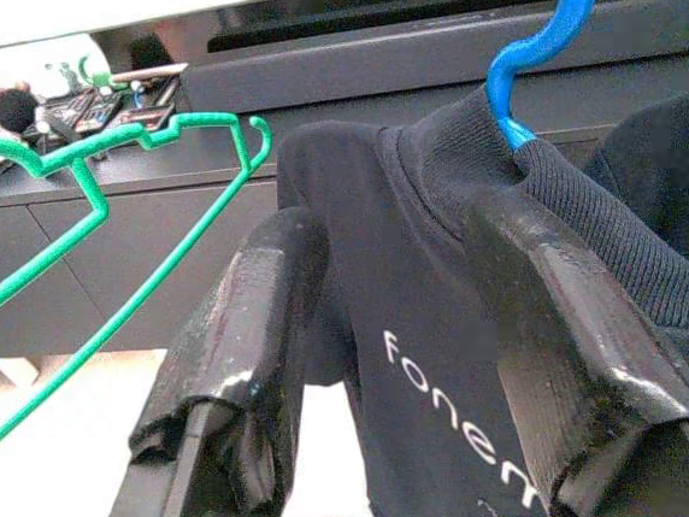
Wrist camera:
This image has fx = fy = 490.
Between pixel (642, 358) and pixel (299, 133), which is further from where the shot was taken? Pixel (299, 133).
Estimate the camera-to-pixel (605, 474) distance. 60 millimeters.
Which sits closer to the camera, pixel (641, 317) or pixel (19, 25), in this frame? Pixel (641, 317).
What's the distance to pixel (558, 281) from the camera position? 65 millimeters.
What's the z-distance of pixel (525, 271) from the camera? 72 millimeters.
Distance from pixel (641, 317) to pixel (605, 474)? 20 millimeters.
